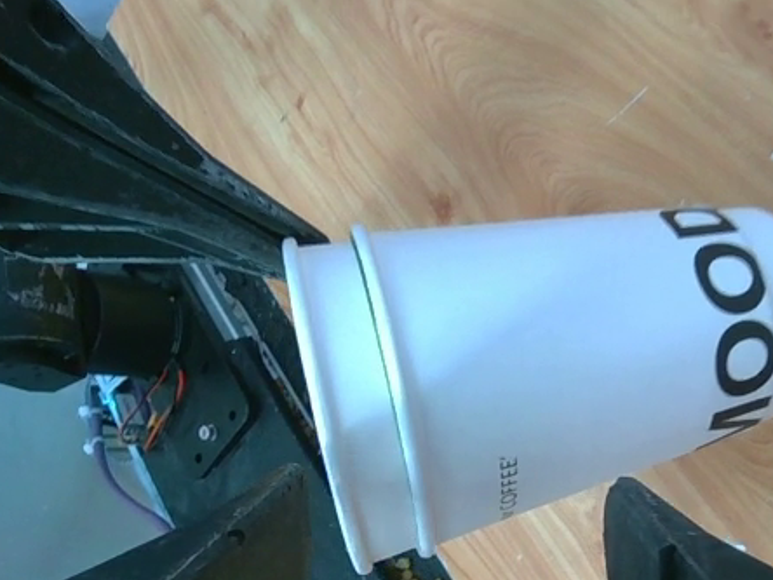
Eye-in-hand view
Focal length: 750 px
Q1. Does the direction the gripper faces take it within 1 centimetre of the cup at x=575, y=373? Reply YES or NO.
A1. NO

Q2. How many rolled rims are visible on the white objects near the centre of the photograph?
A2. Two rolled rims are visible.

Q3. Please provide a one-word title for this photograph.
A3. Cups

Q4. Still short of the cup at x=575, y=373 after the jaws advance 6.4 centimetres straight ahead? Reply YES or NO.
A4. NO

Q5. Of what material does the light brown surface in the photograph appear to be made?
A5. Wood or wood-look laminate

